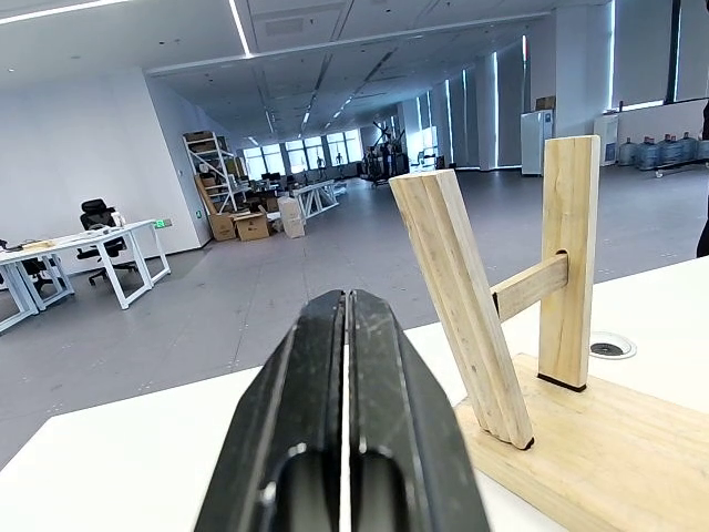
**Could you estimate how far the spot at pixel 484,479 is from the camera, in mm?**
Roughly 260 millimeters.

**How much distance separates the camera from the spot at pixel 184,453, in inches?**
Around 13.5 inches.

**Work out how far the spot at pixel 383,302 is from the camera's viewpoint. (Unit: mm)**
Looks like 82 millimeters.

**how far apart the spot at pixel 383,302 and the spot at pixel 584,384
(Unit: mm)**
296 millimeters or so.

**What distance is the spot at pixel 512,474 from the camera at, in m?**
About 0.243 meters from the camera.

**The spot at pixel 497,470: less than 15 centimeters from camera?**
nope

